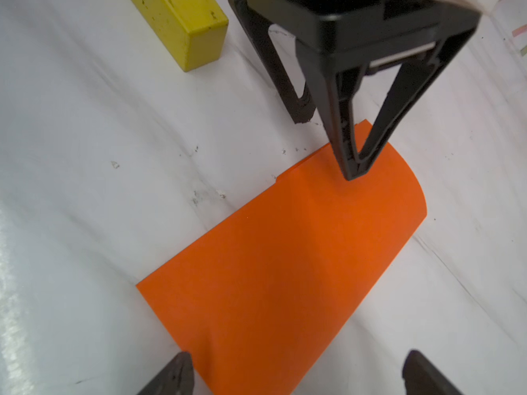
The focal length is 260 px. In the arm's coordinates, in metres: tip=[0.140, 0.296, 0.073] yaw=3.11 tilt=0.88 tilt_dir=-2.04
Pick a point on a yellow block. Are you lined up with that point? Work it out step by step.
Yellow block: at (190, 27)
Where the gripper would land if lowered straight down: (245, 345)
Gap right in the picture ~ -0.047 m
Gap up in the picture ~ 0.155 m
Picture right, in the arm's axes = (cos(yaw), sin(yaw)) = (cos(3.11), sin(3.11)) = (-1.000, 0.032)
Picture up, in the arm's axes = (-sin(yaw), cos(yaw)) = (-0.032, -1.000)
Move = gap right * picture right + gap up * picture up = -0.047 * (-1.000, 0.032) + 0.155 * (-0.032, -1.000) = (0.042, -0.157) m
New position = tip + move = (0.140, 0.296) + (0.042, -0.157) = (0.182, 0.139) m
Length of the move = sqrt(0.042**2 + (-0.157)**2) = 0.163 m
Lined up (within 0.02 m)? 0.163 >= 0.02, so no
